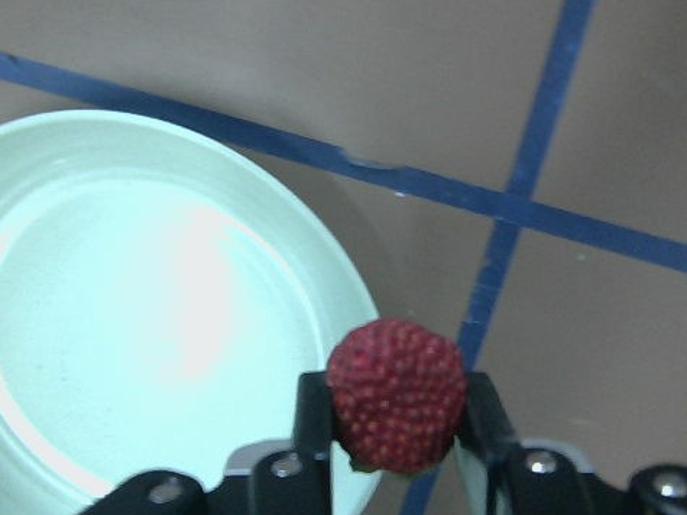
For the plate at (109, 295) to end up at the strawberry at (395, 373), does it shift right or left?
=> Right
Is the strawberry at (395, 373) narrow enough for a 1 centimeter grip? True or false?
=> False
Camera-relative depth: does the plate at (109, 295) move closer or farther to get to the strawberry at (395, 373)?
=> Closer
